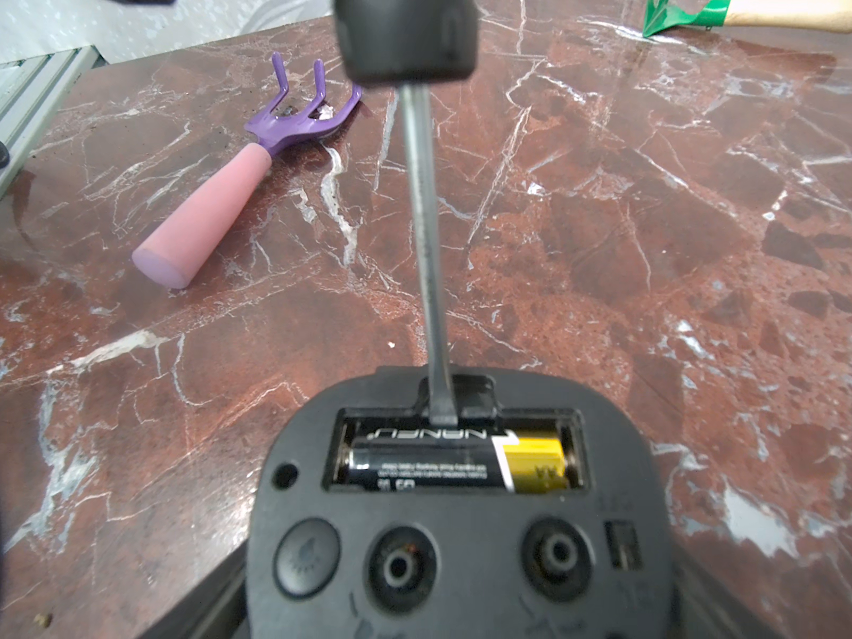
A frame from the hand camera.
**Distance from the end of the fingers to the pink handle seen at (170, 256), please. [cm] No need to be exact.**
The pink handle seen at (170, 256) is 18 cm away.

